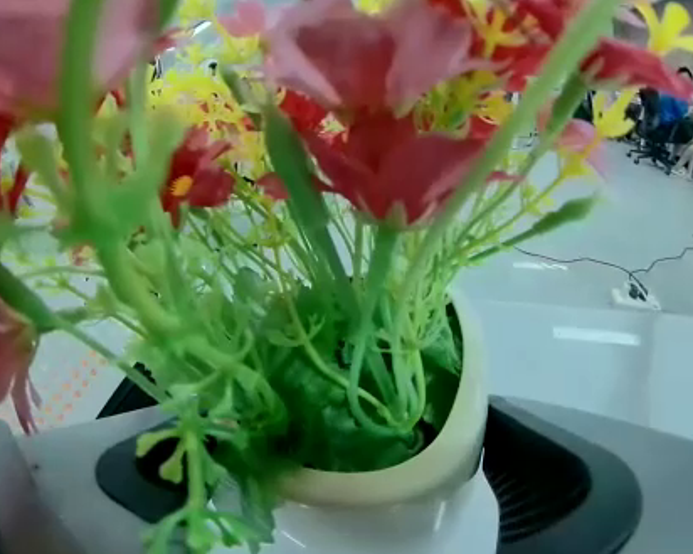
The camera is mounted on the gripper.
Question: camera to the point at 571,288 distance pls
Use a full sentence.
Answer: The camera is separated from the point at 571,288 by 71.9 centimetres.

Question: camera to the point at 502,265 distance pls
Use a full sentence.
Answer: The camera is separated from the point at 502,265 by 89.3 centimetres.

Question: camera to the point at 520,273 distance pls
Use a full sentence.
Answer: The camera is separated from the point at 520,273 by 83.5 centimetres.

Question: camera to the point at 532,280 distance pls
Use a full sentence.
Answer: The camera is separated from the point at 532,280 by 79.5 centimetres.

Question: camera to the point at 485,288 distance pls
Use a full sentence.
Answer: The camera is separated from the point at 485,288 by 81.4 centimetres.

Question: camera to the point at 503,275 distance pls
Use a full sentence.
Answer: The camera is separated from the point at 503,275 by 85.0 centimetres.

